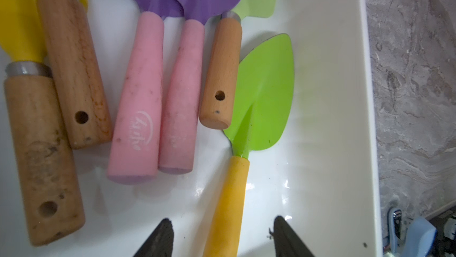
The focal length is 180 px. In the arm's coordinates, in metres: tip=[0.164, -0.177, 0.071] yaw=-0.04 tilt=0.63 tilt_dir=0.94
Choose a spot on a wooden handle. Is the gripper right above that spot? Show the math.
Wooden handle: pixel (216, 112)
Where the gripper would land: (196, 192)
Error right in the image ≈ 0.003 m
Error up in the image ≈ 0.058 m
Image right, in the arm's axes = (cos(yaw), sin(yaw)) = (cos(-0.04), sin(-0.04)) = (0.999, -0.040)
Image up, in the arm's axes = (-sin(yaw), cos(yaw)) = (0.040, 0.999)
Move = error right * image right + error up * image up = 0.003 * (0.999, -0.040) + 0.058 * (0.040, 0.999) = (0.005, 0.058) m
Target = tip + move = (0.164, -0.177) + (0.005, 0.058) = (0.169, -0.119) m
Distance to move = sqrt(0.005^2 + 0.058^2) = 0.058 m
Lined up (within 0.02 m)? 0.058 >= 0.02, so no
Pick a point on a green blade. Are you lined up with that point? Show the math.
Green blade: pixel (263, 94)
Where the gripper would land: (196, 192)
Error right in the image ≈ 0.059 m
Error up in the image ≈ 0.078 m
Image right, in the arm's axes = (cos(yaw), sin(yaw)) = (cos(-0.04), sin(-0.04)) = (0.999, -0.040)
Image up, in the arm's axes = (-sin(yaw), cos(yaw)) = (0.040, 0.999)
Move = error right * image right + error up * image up = 0.059 * (0.999, -0.040) + 0.078 * (0.040, 0.999) = (0.062, 0.076) m
Target = tip + move = (0.164, -0.177) + (0.062, 0.076) = (0.226, -0.101) m
Distance to move = sqrt(0.062^2 + 0.076^2) = 0.098 m
Lined up (within 0.02 m)? 0.098 >= 0.02, so no
